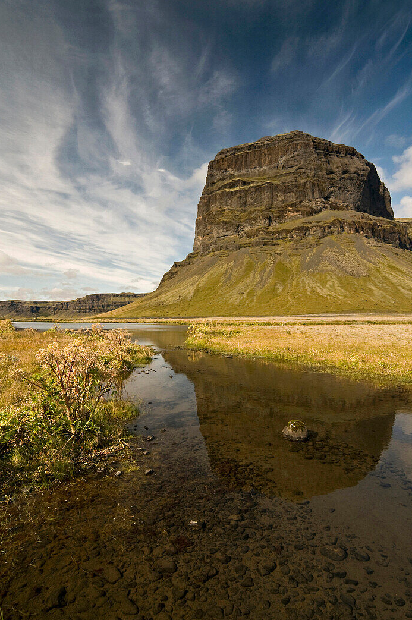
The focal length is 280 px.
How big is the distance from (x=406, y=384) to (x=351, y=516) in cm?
1737

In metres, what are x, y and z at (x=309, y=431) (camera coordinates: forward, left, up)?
(13.18, -5.01, -5.98)

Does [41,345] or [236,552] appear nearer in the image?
[236,552]

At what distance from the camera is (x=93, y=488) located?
332 inches

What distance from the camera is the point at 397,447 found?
1132 cm

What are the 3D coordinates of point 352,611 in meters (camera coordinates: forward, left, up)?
(4.73, -2.60, -5.38)

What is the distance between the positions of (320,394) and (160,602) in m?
16.5

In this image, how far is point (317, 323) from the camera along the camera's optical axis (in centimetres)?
7861

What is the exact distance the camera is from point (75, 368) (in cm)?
1107

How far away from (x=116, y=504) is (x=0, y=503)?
3222 millimetres

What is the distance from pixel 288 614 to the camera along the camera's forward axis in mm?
4717

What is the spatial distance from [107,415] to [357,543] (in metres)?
11.5

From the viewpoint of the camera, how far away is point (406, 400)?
17286 millimetres

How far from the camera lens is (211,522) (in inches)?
279

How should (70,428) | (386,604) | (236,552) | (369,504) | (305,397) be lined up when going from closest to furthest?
(386,604) → (236,552) → (369,504) → (70,428) → (305,397)

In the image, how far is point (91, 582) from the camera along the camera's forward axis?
528 cm

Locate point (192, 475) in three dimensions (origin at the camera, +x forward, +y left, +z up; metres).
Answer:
(9.40, 0.46, -5.81)

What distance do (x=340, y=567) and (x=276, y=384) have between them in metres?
16.4

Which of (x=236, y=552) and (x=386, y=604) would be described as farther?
(x=236, y=552)

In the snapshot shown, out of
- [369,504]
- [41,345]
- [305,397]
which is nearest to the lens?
[369,504]

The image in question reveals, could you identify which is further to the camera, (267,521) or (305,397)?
(305,397)

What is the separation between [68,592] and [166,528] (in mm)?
2403

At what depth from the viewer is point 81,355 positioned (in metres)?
10.9
